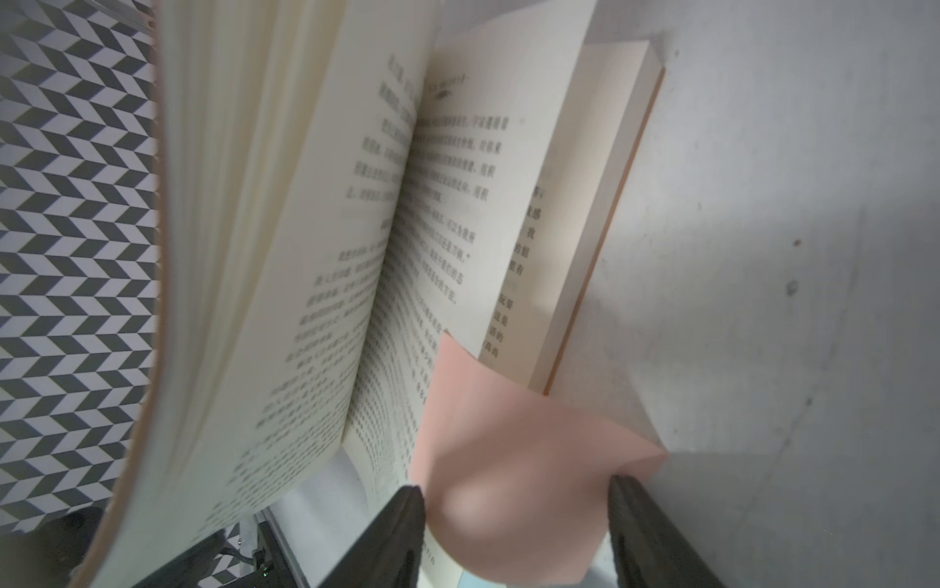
Q1. Which horizontal and vertical shift centers the end effector on the pink sticky note at (x=519, y=447)?
A1. Right by 1.0 cm, then up by 1.5 cm

